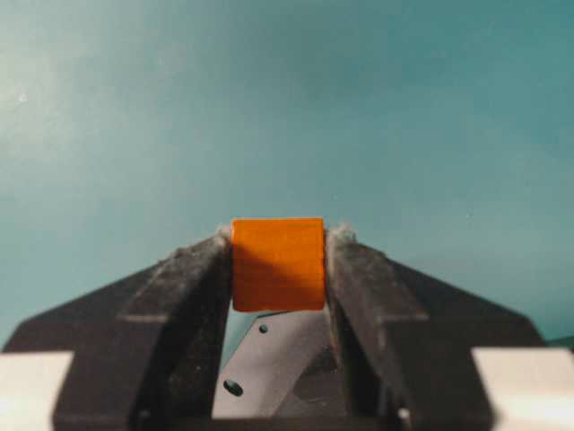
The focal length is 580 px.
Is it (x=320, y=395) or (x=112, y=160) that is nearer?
(x=320, y=395)

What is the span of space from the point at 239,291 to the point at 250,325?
0.18 metres

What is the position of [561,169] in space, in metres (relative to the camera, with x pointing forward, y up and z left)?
(0.336, 0.031, -0.161)

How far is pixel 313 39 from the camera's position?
353 millimetres

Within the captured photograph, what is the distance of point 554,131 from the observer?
0.34 m

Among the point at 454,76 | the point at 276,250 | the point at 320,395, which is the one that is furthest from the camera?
the point at 454,76

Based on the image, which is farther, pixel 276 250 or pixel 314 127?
pixel 314 127

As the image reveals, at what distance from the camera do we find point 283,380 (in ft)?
1.02

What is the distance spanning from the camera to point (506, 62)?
13.46 inches

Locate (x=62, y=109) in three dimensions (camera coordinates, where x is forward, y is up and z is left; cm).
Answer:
(36.8, 7.2, 14.0)

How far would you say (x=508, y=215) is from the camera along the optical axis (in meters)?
0.34

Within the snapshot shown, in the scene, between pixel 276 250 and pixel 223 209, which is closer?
pixel 276 250

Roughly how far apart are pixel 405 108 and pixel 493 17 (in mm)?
74

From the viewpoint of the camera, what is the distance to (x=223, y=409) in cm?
31.4

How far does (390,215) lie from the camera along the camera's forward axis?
344 millimetres

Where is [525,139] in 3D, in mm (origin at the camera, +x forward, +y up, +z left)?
(339, 49, -141)

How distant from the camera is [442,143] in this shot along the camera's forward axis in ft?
1.13

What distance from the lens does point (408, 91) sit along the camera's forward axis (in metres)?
0.35

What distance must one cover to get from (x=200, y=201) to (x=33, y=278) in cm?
11.5

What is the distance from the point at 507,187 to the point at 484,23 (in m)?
0.10

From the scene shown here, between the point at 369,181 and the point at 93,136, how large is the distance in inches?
6.84

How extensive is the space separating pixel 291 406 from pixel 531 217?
0.17m

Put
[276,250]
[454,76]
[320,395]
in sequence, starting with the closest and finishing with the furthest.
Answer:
1. [276,250]
2. [320,395]
3. [454,76]
